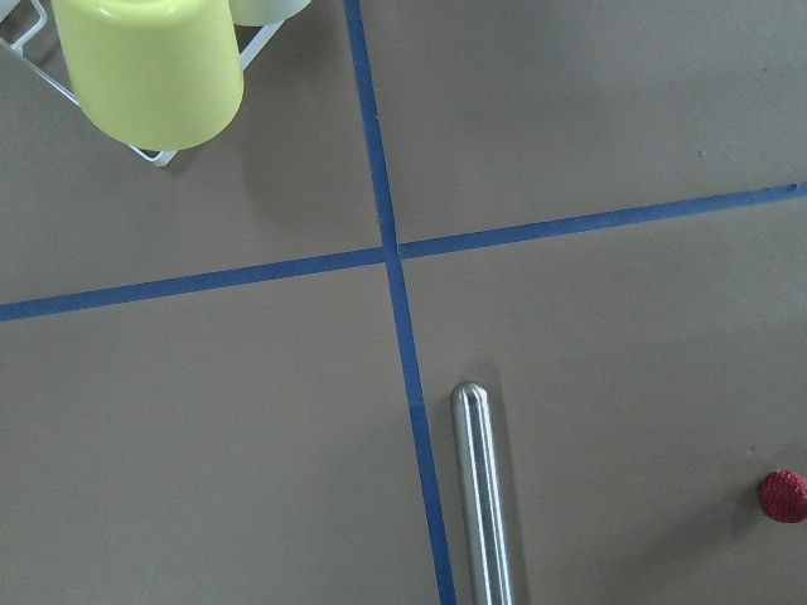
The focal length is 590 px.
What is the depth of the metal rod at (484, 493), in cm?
36.1
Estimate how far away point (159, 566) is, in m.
0.340
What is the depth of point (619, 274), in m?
0.365
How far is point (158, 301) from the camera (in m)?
0.344
